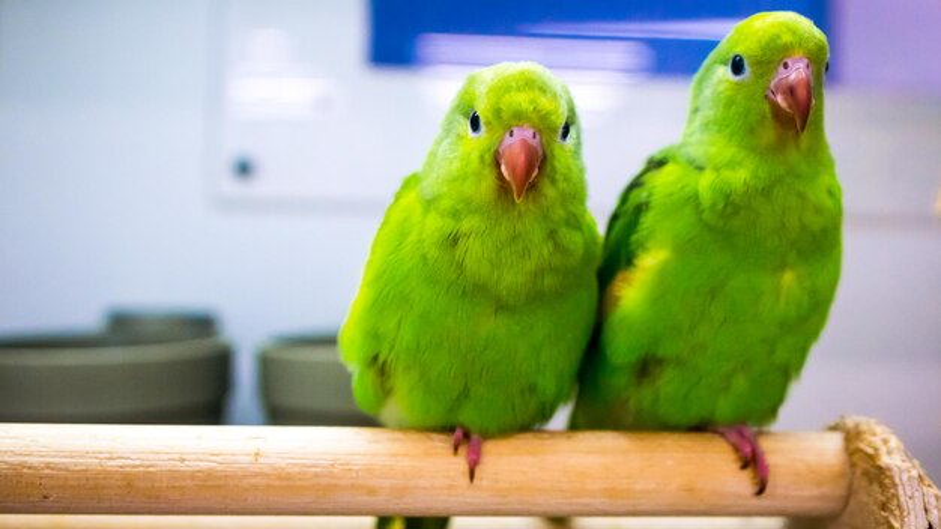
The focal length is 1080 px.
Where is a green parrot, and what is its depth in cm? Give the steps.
Position in the image: (720, 251)
Opposite edges: (666, 427), (792, 17)
Size in pixels = √((792 - 666)² + (427 - 17)²) = 429 px
Physical size ≈ 11.5 cm
Distance = focal length · physical size / size in pixels = 1080 · 11.5 / 429 = 29.0 cm
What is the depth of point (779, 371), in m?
0.297
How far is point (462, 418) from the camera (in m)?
0.289
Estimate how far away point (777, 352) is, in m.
0.292
